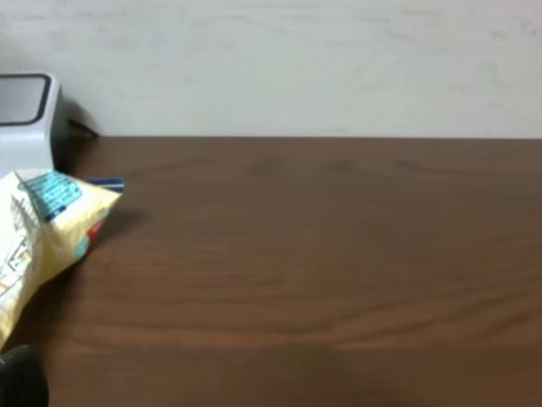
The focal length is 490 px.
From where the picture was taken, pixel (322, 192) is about 49.6 cm away.
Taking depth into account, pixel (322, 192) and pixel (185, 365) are 24.4 cm apart.
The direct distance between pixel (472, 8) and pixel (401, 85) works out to 11.3 cm.
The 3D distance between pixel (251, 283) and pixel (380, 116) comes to 32.6 cm.
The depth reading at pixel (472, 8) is 54.7 cm.
